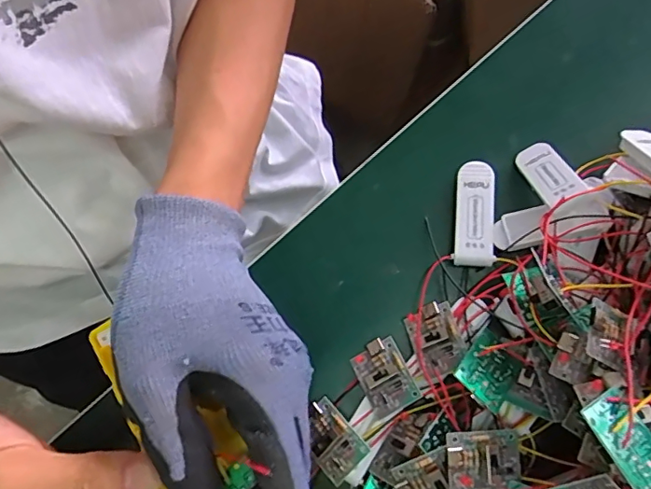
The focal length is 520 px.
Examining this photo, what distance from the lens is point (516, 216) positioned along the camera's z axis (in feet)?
0.917

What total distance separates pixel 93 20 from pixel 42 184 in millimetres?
112

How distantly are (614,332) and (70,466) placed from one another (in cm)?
22.6

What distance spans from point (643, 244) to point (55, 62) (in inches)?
11.19

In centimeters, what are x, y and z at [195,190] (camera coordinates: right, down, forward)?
(-6.2, -2.6, 25.1)

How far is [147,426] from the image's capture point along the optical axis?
20.2 cm

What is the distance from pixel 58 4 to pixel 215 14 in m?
0.087

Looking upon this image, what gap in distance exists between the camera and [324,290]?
0.943 feet

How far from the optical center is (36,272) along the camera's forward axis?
338mm

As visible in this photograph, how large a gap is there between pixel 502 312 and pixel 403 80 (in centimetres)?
48.2

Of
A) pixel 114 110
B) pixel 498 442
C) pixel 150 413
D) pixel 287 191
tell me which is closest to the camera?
pixel 150 413

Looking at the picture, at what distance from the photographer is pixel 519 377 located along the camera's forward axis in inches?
9.62

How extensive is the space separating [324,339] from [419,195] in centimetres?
9.7

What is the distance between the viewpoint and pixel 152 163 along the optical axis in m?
0.346

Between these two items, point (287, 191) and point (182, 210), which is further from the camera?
point (287, 191)

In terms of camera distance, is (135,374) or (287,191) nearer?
(135,374)

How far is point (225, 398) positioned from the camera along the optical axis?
20.8cm

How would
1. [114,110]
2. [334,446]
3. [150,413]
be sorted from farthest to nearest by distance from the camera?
[114,110] > [334,446] > [150,413]

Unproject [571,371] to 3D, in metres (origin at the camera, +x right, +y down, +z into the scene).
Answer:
(0.106, 0.055, 0.222)

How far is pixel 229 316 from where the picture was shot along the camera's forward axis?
221 millimetres

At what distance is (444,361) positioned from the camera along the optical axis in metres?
0.257

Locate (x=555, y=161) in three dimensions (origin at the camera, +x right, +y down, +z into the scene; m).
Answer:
(0.119, -0.043, 0.269)
